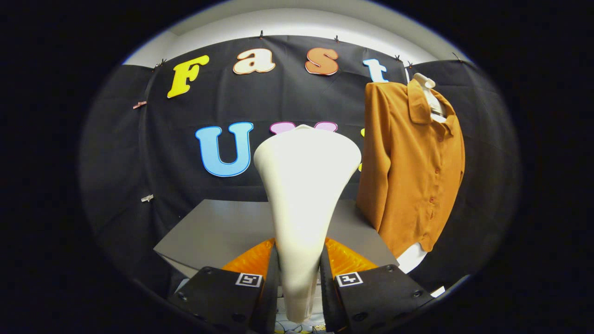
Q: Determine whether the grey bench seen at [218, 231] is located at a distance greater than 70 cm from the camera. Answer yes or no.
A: no
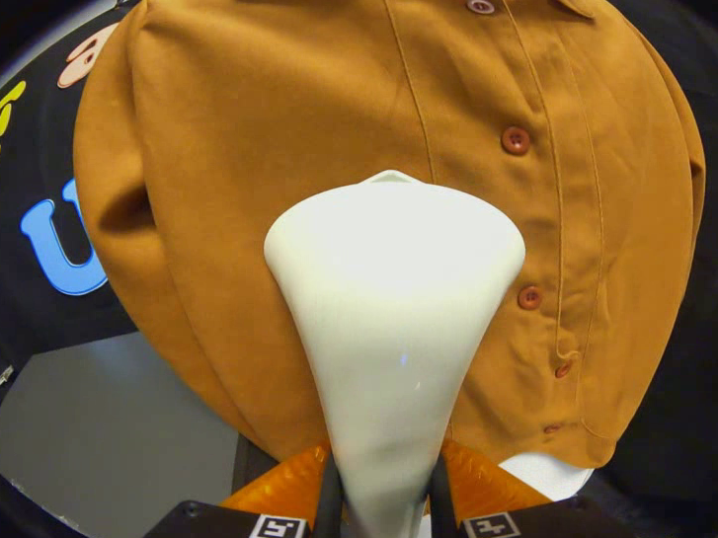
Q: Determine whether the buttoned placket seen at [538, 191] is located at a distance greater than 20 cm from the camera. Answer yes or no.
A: no
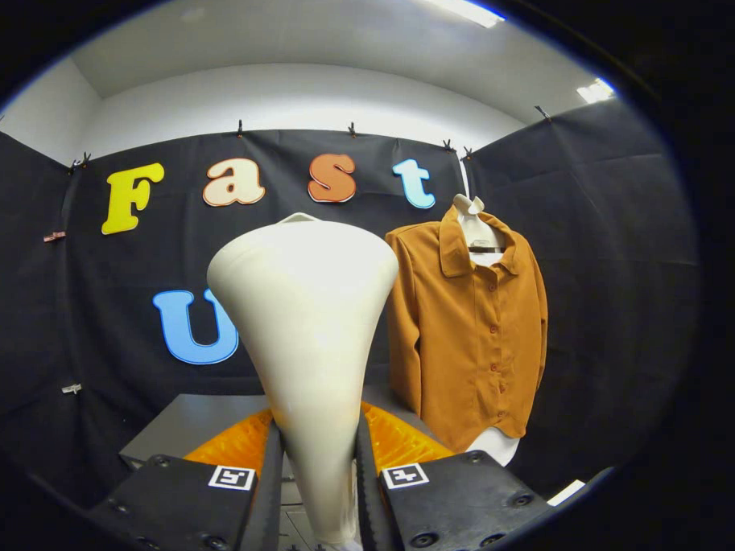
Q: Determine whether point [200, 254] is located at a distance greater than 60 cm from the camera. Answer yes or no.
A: yes
